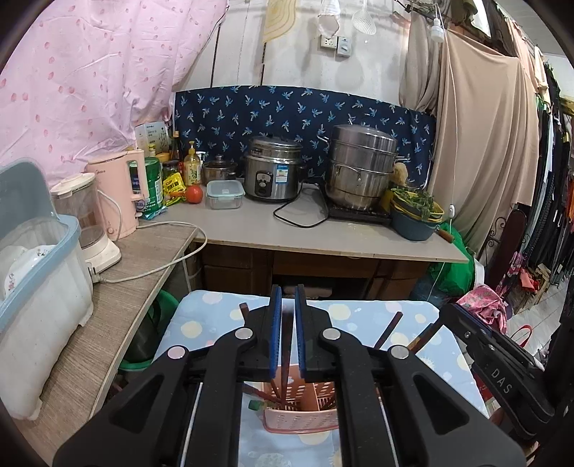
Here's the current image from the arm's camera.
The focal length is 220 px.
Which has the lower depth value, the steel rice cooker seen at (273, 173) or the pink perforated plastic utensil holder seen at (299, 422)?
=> The pink perforated plastic utensil holder is nearer the lens.
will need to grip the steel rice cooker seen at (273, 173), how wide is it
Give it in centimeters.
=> 23.1 cm, roughly.
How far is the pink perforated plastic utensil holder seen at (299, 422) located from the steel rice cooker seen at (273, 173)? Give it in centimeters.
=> Around 81.0 cm.
